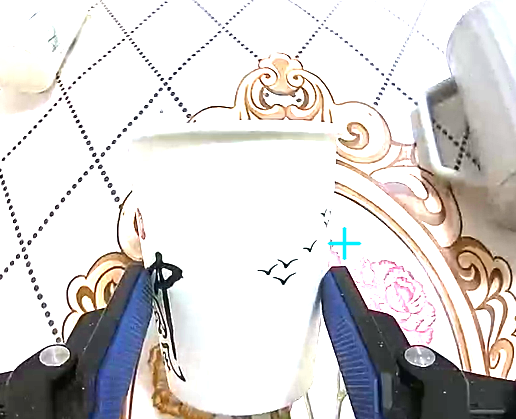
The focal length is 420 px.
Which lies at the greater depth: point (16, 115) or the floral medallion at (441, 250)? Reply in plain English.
I'd go with point (16, 115).
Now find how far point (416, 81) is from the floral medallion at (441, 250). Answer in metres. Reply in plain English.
I get 0.112 m.
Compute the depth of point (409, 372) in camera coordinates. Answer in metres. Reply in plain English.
It's about 0.073 m away.
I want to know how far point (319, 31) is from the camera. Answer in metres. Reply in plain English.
Roughly 0.258 m from the viewpoint.
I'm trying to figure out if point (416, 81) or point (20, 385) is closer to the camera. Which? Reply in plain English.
Looks like point (20, 385).
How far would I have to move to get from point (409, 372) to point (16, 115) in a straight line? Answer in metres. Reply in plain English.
~0.260 m
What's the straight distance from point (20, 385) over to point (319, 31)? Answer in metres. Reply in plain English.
I get 0.262 m.
